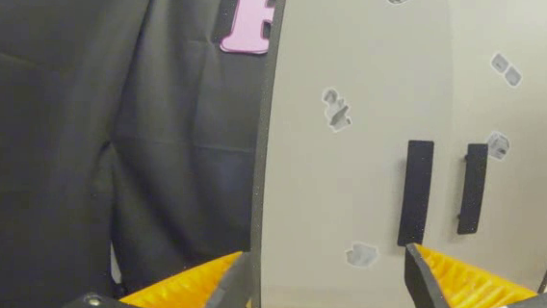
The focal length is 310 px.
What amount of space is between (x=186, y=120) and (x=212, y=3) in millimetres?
510

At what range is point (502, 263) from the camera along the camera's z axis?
38.9 centimetres

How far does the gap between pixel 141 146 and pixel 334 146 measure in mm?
784

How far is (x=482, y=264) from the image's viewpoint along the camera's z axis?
1.297ft

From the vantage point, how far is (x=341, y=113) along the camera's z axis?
414 millimetres

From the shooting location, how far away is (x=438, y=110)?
15.16 inches

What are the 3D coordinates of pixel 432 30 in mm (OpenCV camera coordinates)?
(235, -203, 375)

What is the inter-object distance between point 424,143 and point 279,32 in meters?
0.283

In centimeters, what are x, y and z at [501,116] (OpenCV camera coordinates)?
(34.5, -4.9, 37.4)

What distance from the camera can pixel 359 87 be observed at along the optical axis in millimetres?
408

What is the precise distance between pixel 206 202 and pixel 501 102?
86.6 centimetres

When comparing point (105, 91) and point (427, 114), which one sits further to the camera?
point (105, 91)

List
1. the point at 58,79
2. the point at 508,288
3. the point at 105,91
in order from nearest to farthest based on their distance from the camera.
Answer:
1. the point at 508,288
2. the point at 58,79
3. the point at 105,91

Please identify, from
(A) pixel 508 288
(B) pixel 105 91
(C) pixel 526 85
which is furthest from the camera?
(B) pixel 105 91

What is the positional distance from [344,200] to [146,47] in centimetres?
96.4

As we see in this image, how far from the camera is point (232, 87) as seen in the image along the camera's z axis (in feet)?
3.242

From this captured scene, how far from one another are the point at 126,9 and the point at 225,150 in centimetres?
70.7

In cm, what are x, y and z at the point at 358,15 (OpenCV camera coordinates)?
(12.4, -23.3, 40.2)

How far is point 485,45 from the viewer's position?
1.215ft

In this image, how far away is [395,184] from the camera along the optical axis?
403mm

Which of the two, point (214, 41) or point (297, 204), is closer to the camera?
point (297, 204)

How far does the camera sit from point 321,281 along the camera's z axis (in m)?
0.443
